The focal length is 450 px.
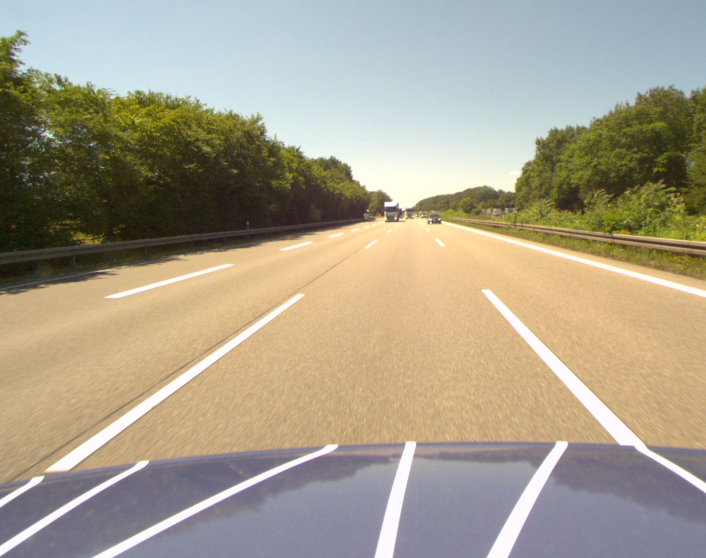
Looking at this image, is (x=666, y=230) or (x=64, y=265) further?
(x=64, y=265)

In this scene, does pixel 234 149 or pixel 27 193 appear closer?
pixel 27 193

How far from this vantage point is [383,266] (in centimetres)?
1386

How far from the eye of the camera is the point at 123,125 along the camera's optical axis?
21326mm

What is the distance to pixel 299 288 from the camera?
1054cm

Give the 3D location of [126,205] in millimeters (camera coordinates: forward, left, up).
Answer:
(22501, 10527, 3607)

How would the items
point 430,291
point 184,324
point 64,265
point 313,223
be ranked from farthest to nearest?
1. point 313,223
2. point 64,265
3. point 430,291
4. point 184,324

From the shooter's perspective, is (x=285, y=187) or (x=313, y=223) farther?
(x=313, y=223)

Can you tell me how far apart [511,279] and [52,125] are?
15765 millimetres

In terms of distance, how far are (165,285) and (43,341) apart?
16.7 ft

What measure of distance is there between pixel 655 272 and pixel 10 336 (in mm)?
12837

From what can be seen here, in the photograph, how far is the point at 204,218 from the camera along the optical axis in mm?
28952

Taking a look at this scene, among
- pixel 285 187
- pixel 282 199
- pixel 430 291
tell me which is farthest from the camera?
pixel 282 199

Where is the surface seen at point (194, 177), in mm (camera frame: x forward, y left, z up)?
(27686, 9244, 6231)

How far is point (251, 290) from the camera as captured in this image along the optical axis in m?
10.7

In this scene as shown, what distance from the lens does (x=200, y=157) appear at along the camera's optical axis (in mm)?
24171

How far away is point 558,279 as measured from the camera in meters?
9.93

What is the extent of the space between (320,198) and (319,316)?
57.6m

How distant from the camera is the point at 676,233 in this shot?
10.5m

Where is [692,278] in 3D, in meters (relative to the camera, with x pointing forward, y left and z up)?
(8.98, -7.48, -0.03)

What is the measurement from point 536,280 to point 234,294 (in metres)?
6.72

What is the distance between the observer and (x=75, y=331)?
7686mm

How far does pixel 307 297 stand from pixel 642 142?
5812cm
